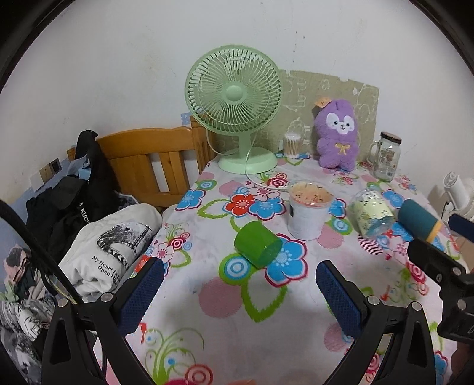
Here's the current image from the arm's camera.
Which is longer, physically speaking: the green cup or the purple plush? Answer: the purple plush
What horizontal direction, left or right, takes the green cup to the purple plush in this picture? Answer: right
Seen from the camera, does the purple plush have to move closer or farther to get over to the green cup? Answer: closer
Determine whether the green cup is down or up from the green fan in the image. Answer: down
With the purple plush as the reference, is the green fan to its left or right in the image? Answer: left
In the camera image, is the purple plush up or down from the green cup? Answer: up
